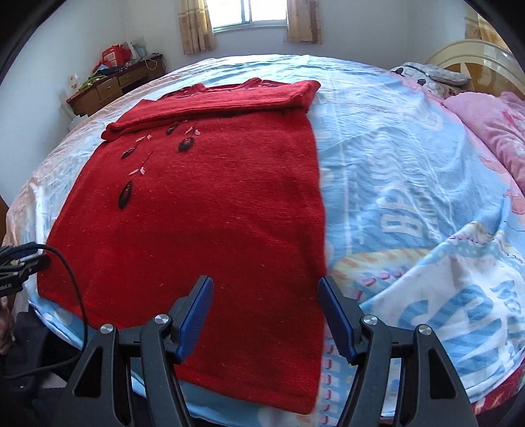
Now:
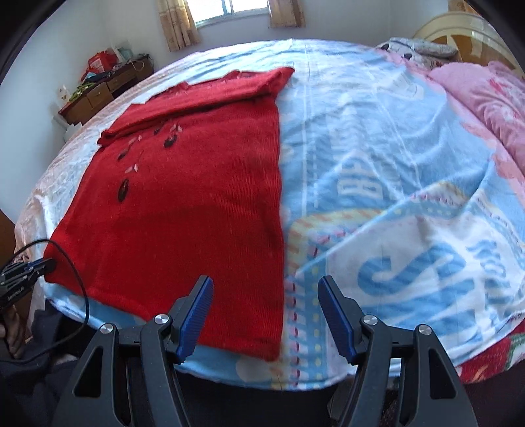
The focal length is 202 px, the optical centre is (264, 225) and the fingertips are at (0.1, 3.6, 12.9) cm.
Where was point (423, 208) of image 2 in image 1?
[455, 248]
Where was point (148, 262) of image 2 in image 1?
[152, 290]
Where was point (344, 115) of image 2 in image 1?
[379, 140]
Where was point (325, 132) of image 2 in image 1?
[364, 158]
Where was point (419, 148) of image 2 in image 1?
[449, 183]
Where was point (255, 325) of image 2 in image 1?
[288, 377]
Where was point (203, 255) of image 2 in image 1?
[226, 290]
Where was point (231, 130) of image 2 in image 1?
[259, 141]
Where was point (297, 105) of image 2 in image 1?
[329, 123]
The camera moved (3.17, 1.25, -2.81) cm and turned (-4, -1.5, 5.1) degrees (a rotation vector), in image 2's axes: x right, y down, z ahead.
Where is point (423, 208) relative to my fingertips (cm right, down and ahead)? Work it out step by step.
In image 1: (455, 248)
Lens distortion: too large to triangulate
Depth ~ 13.7 cm
Right of the camera ~ 14.1 cm
Down from the camera ~ -1.5 cm
Offset = (right, down, depth) - fingertips = (14.1, -1.5, 13.7) - (0.1, 3.6, 12.9) = (14.0, -5.1, 0.8) cm
Would closing now pinch that exact spot? no
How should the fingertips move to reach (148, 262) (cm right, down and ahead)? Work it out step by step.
In image 1: (152, 290)
Lens distortion: too large to triangulate
Depth ~ 16.4 cm
Right of the camera ~ -10.8 cm
Down from the camera ~ 3.5 cm
Offset = (right, down, depth) - fingertips = (-10.8, 3.5, 16.4) - (0.1, 3.6, 12.9) = (-10.9, -0.1, 3.5) cm
Would closing now pinch that exact spot? no
